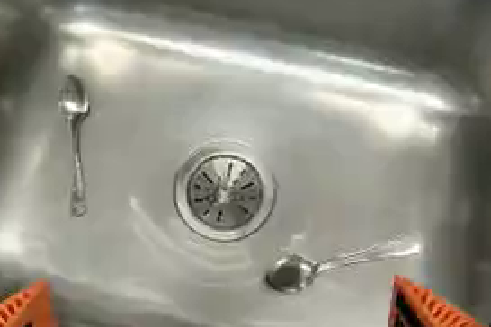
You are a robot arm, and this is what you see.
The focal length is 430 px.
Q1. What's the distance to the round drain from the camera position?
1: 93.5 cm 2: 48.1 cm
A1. 2: 48.1 cm

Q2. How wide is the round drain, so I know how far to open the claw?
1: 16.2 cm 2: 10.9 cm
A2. 2: 10.9 cm

